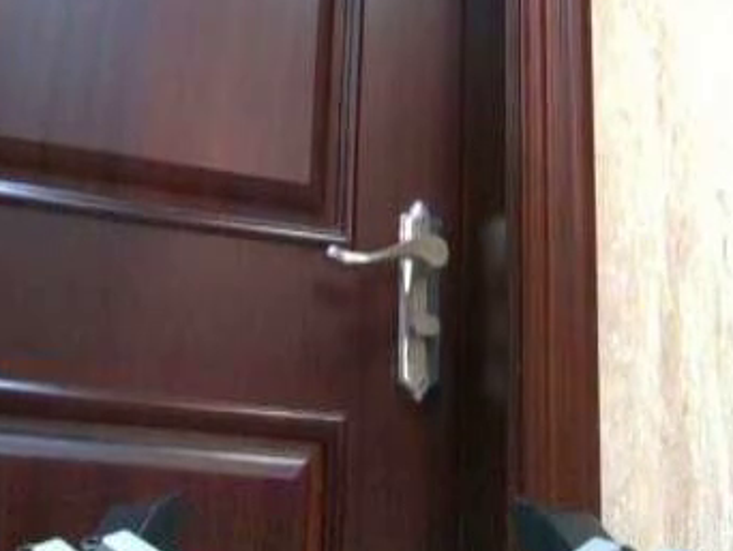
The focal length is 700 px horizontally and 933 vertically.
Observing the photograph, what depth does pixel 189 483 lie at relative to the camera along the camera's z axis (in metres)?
0.582

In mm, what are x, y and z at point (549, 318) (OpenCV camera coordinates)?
(146, 26, 578)

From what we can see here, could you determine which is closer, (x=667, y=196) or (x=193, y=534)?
(x=193, y=534)

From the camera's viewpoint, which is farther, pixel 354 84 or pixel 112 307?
pixel 354 84

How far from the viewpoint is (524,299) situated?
589mm

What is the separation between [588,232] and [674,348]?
108mm

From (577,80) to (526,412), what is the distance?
22.2 centimetres

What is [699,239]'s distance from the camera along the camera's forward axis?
642 millimetres

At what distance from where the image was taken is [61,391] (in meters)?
0.565

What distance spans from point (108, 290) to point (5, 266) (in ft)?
0.282

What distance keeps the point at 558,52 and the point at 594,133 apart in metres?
0.063

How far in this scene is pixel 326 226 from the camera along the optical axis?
0.655m

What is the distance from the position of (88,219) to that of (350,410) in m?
0.263

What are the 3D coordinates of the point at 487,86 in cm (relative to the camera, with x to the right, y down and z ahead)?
(11.2, -13.3, 67.1)

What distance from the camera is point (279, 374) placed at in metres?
0.619

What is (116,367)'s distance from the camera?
0.581 meters

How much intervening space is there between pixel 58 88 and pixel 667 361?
560 mm

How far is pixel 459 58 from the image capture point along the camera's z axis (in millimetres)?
724

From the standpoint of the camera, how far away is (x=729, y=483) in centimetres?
60.6

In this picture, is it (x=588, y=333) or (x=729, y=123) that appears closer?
(x=588, y=333)

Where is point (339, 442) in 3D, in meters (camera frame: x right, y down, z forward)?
(-0.025, 0.111, 0.622)
